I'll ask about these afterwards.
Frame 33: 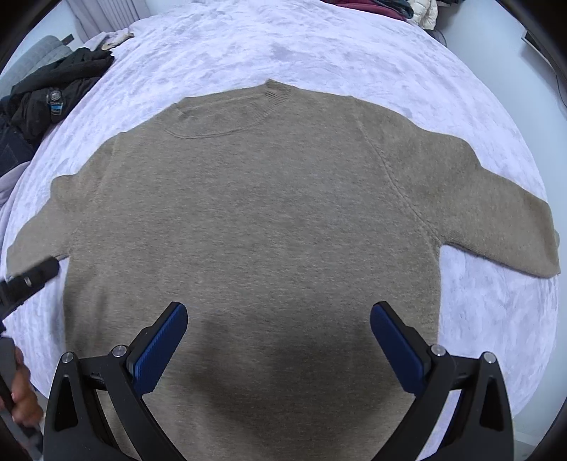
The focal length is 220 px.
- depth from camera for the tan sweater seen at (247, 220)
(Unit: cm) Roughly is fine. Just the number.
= 18
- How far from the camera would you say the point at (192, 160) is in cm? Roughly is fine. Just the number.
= 20
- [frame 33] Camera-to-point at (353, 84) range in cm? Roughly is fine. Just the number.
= 22
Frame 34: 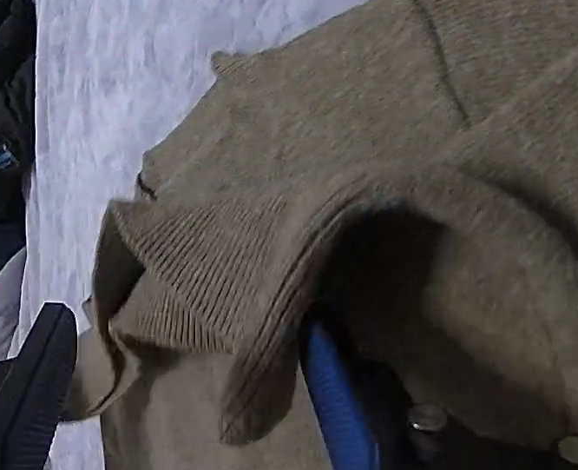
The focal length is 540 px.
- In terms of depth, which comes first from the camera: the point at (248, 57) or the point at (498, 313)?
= point at (498, 313)
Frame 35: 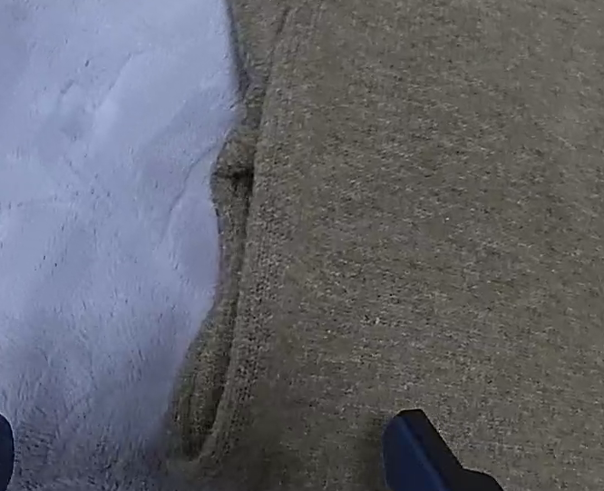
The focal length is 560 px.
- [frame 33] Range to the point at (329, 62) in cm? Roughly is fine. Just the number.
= 23
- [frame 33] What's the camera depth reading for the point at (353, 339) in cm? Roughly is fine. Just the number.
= 14
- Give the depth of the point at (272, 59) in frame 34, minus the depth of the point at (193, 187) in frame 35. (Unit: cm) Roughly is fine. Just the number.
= 3
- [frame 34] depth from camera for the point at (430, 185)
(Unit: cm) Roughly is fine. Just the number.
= 11
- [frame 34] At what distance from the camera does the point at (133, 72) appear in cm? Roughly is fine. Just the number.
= 34
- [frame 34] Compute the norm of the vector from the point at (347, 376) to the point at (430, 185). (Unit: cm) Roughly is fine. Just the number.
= 4
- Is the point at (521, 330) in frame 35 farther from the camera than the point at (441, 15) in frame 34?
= Yes.
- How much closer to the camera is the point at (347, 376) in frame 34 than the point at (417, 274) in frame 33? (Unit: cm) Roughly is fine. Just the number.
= 5
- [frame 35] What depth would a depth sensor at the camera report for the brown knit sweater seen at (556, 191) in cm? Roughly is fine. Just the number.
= 17
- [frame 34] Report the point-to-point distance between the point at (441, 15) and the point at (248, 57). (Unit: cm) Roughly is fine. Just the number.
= 10
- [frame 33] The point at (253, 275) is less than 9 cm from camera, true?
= No.
